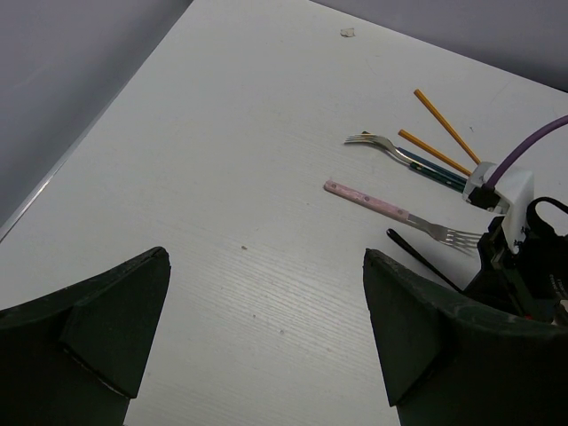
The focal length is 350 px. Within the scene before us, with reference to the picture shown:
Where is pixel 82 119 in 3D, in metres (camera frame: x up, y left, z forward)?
(0.141, 0.284, 0.502)

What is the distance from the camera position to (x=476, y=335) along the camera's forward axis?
0.206 feet

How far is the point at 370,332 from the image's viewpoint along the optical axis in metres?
0.39

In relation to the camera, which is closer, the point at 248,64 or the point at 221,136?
the point at 221,136

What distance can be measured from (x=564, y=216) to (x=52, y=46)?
2.357 ft

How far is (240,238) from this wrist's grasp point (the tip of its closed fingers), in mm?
272

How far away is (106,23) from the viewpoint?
1.588 ft

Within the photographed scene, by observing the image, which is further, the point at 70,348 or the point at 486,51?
the point at 486,51

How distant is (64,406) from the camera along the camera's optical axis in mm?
80

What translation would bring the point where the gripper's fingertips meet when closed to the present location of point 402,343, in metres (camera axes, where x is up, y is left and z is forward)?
(-0.020, -0.042, -0.049)

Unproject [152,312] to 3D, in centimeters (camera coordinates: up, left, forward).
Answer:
(-3.6, 4.7, 13.1)

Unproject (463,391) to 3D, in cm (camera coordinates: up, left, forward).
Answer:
(-3.5, -3.7, 6.8)

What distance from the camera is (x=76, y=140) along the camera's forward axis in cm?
45.5

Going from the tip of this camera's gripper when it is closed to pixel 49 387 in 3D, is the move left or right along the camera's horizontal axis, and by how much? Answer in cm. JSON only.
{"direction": "left", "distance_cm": 4.3}

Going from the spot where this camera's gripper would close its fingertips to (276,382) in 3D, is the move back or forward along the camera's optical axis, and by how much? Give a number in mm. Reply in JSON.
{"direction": "forward", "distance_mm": 207}

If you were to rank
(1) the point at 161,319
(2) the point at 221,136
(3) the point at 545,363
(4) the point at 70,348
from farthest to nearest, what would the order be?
(2) the point at 221,136
(1) the point at 161,319
(4) the point at 70,348
(3) the point at 545,363

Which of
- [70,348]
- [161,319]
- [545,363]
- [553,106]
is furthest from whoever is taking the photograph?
[553,106]

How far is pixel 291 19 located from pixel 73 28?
0.34 meters

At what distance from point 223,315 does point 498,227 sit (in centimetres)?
29.1

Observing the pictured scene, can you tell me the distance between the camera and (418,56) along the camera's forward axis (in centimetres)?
59.9

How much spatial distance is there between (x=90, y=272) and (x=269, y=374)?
8.78 inches

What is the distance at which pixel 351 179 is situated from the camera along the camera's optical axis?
18.65 inches

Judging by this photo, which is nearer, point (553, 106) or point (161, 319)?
point (161, 319)

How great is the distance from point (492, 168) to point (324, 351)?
0.25 m

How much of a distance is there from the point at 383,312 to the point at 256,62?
0.51 metres

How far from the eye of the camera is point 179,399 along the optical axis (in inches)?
13.36

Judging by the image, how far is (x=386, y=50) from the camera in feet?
1.96
